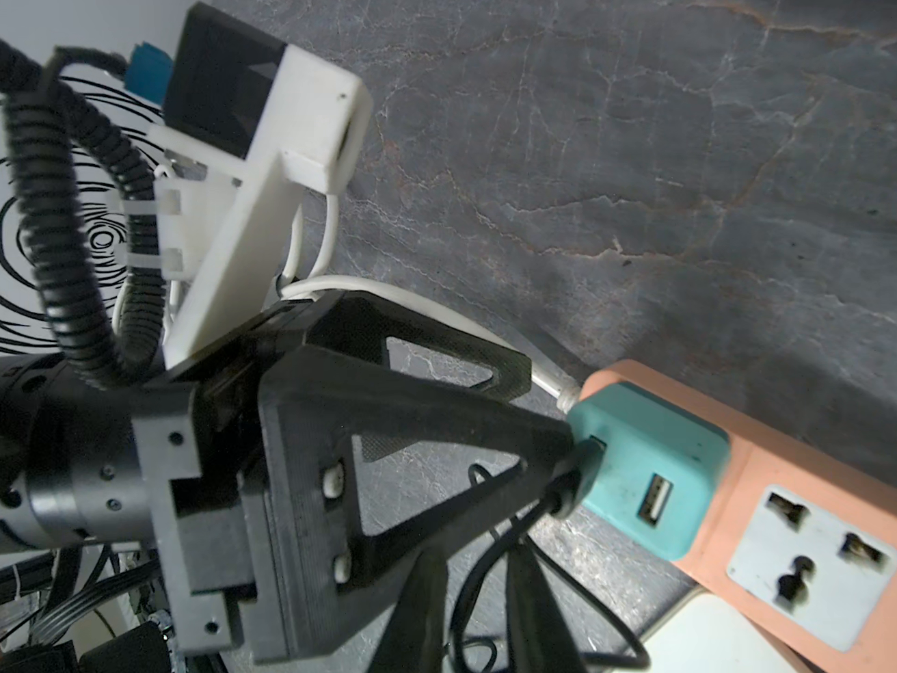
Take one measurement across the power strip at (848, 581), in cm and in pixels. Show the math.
True span ≈ 5.1 cm
Endpoints: (810, 660), (894, 490)
Apparent span = √((894 − 810)² + (660 − 490)²) = 190 px
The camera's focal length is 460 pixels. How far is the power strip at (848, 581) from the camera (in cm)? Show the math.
Distance from the camera = focal length × true span / apparent span = 460 × 5.1 / 190 = 12.3 cm
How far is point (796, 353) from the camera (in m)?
0.16
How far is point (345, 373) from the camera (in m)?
0.11
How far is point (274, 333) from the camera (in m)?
0.13
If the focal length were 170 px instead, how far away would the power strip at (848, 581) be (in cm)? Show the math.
Distance from the camera = focal length × true span / apparent span = 170 × 5.1 / 190 = 4.6 cm
